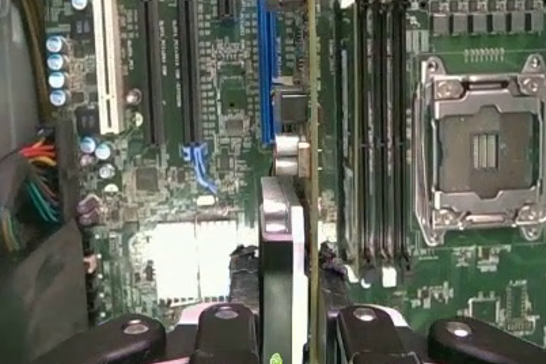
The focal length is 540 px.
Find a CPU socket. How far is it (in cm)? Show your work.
Location: (482, 163)
Edge pixels: (482, 74), (483, 228)
Size in pixels = sqrt((483 - 482)**2 + (228 - 74)**2) = 154 px
Physical size ~ 8.3 cm
Distance from the camera = focal length * physical size / size in pixels = 540 * 8.3 / 154 = 29.1 cm
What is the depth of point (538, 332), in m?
0.302
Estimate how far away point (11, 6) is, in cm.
25.7
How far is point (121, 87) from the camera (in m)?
0.277
